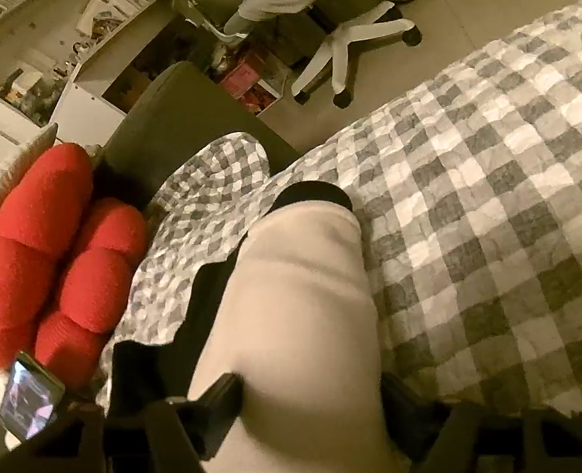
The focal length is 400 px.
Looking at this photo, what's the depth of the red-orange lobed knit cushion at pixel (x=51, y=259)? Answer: ~19.3 in
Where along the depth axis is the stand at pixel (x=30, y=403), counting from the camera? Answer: ~16.0 in
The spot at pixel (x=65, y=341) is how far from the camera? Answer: ~18.2 in
